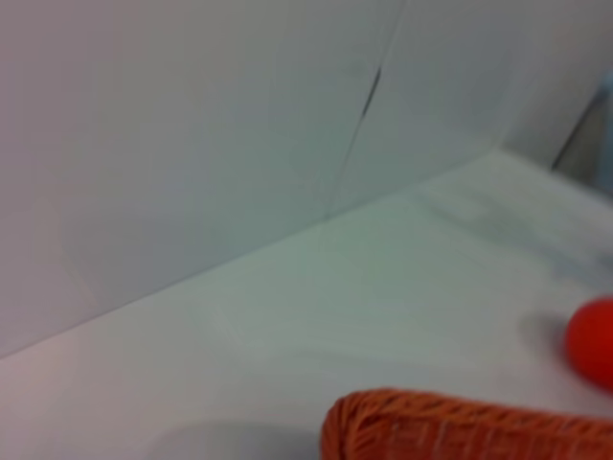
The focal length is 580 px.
Prompt: Next: the surface at x=252, y=45 or the surface at x=52, y=118, which is closer to the camera?
Response: the surface at x=52, y=118

Prompt: For this photo, is the surface at x=211, y=42 or the pale panelled wall at pixel x=212, y=144 closer to the camera?
Response: the surface at x=211, y=42

Prompt: I'm wondering how far the surface at x=264, y=404 is from the pale panelled wall at pixel x=212, y=144.
Response: 17.5 centimeters

Prompt: Estimate the distance from the camera to the surface at x=264, y=404.
Response: 38.3 centimeters

Prompt: Does the surface at x=96, y=276 appear deeper in the image than the surface at x=70, y=66? Reply YES or NO.
Response: YES

Prompt: Is the gap between the camera and the surface at x=403, y=142 smaller than 30 centimeters? Reply YES or NO.
Response: NO

Prompt: For the log: distance between the surface at x=70, y=66 and the surface at x=211, y=42?
Response: 8.5 centimeters

